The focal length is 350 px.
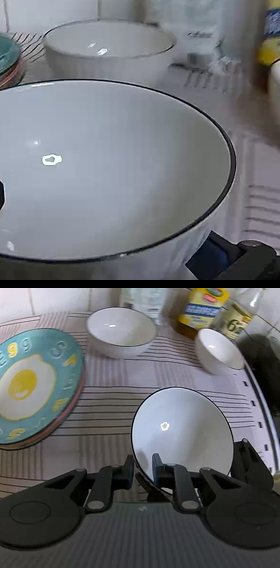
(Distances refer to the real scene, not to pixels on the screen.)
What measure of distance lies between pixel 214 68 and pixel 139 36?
104 mm

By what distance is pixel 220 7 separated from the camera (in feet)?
1.25

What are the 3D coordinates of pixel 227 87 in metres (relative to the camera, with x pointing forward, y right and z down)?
(0.385, 0.098, -0.057)

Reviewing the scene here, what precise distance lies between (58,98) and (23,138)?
0.082 ft

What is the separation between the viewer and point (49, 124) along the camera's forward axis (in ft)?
0.54

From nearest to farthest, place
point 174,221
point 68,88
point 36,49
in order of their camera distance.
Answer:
point 174,221
point 68,88
point 36,49

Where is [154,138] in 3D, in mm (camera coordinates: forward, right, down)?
(159, 6, -1)

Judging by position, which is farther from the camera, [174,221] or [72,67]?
[72,67]

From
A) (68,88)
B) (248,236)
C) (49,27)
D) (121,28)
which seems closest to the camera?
(68,88)

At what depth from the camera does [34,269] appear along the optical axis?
0.08 meters

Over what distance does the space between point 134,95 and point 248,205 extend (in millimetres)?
120

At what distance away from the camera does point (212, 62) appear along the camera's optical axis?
0.40 m

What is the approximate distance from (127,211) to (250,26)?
1.159 ft

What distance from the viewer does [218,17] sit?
383 mm

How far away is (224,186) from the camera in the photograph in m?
0.11

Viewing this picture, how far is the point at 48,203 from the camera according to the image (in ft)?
0.51

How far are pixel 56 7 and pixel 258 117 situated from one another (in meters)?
0.32

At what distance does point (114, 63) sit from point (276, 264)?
21.3 centimetres

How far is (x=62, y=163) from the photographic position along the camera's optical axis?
6.51 inches

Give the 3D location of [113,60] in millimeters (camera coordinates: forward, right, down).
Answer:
(270, -19, -60)

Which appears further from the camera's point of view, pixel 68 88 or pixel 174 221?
pixel 68 88

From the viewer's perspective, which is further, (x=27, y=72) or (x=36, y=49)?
(x=36, y=49)

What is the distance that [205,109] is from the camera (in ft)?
1.11
